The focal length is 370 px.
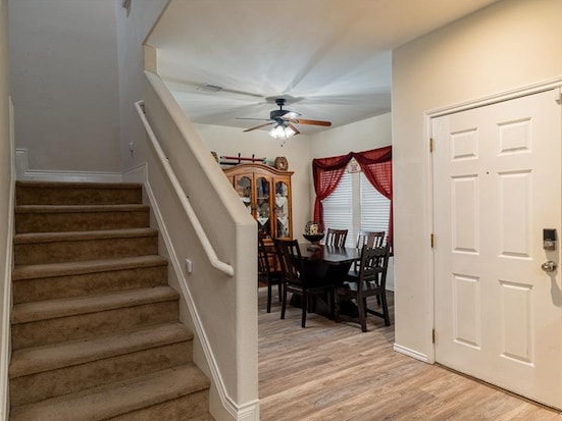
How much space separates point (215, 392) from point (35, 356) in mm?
917

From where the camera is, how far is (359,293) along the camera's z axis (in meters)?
3.82

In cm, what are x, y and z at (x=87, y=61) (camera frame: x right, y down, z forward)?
(-203, -156, 397)

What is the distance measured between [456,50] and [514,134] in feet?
2.52

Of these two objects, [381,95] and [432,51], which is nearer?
[432,51]

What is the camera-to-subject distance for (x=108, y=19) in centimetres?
403

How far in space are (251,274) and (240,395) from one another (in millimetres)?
589

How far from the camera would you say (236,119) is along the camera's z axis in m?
5.87

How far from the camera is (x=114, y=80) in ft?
13.4

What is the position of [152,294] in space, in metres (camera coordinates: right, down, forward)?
(-0.81, 0.53, 2.38)

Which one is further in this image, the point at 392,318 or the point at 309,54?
the point at 392,318

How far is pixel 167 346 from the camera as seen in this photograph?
2.15 meters

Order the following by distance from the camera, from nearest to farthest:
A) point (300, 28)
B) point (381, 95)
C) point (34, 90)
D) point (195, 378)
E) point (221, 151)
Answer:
point (195, 378) → point (300, 28) → point (34, 90) → point (381, 95) → point (221, 151)

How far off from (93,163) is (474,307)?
386 cm

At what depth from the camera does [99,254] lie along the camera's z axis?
2609 millimetres

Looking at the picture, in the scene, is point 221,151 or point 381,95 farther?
point 221,151

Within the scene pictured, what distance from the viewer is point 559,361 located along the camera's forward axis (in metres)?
2.22

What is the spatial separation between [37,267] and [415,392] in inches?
101

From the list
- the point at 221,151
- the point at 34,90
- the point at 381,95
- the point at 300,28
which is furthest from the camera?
the point at 221,151

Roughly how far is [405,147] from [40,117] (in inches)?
140

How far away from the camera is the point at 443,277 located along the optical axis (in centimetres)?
286

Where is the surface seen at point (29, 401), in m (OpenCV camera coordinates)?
(-1.21, 0.91, 1.82)

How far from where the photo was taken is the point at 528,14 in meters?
2.29
